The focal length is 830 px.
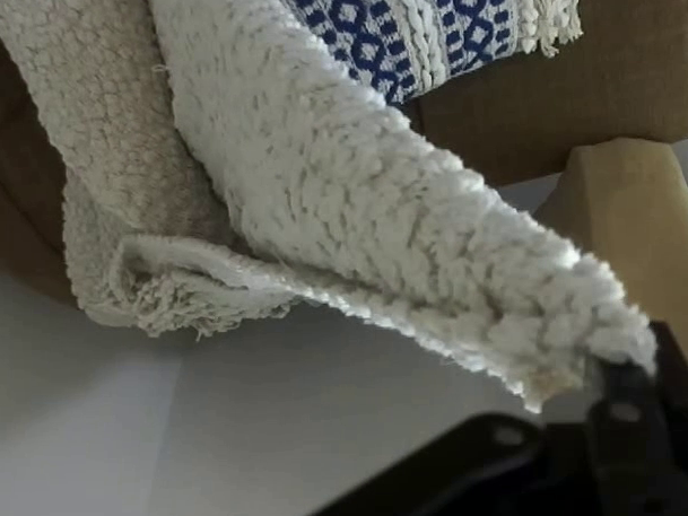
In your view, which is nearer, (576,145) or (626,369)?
(626,369)

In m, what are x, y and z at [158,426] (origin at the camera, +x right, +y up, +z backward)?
(-0.298, -0.277, -1.412)

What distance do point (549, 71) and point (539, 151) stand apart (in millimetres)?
108

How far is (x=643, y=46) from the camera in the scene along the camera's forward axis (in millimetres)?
973

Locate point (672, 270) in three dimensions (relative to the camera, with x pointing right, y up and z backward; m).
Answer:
(0.364, -0.013, -0.878)

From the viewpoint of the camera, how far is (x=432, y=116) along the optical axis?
1.036m

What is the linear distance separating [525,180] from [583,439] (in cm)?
101.2

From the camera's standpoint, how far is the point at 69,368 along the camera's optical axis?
1.255 meters

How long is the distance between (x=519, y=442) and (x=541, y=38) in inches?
36.23

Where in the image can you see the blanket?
(353,162)

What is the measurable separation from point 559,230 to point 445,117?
201mm

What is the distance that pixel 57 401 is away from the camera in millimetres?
1219

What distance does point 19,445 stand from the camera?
1146 mm

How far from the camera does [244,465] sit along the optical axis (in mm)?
1330

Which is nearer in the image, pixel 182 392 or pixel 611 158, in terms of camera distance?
pixel 611 158

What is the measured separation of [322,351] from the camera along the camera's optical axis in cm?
142.8

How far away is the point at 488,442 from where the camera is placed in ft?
0.377

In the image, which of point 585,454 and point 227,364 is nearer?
point 585,454
